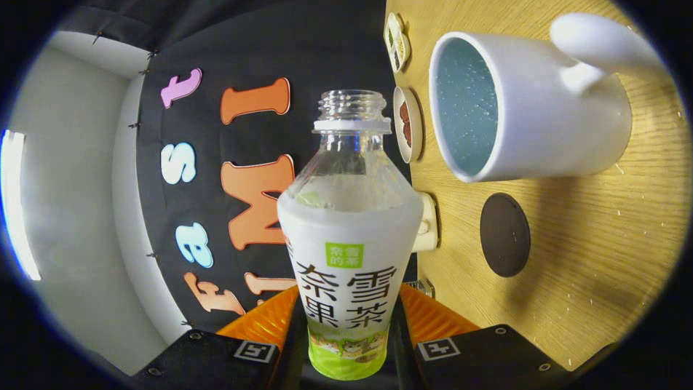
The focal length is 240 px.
**Check whether the distance from the camera to point (347, 37) exceeds 200 centimeters. Write 1 for yes and 0 for no.**
0

**Let me know the depth of point (328, 255). Reply in plain English.**
The depth is 8.1 centimeters.

**i need the depth for point (411, 334)
Reply in plain English.**
Looks like 8.6 centimeters.

**Depth estimate for point (267, 259), please. Reply in plain English.**
It's 81.4 centimeters away.

**In this picture, how far from the camera is point (272, 62)? Reply in plain English.**
Looks like 75.1 centimeters.

**Along the viewing direction, how far away is point (375, 63)? Reply in plain English.**
Roughly 70.8 centimeters.

**I want to know how far point (287, 270) is from the camera. Reply in plain English.**
That's 80.8 centimeters.

